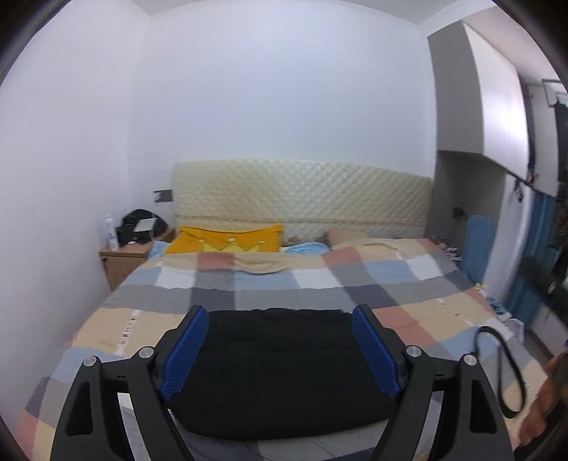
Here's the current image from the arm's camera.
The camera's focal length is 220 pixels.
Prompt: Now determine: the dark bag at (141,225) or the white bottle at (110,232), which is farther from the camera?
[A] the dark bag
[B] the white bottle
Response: [A] the dark bag

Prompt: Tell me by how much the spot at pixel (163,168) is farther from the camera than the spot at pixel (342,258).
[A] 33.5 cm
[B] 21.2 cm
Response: [B] 21.2 cm

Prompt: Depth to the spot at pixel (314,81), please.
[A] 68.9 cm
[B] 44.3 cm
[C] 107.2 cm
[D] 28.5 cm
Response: [C] 107.2 cm

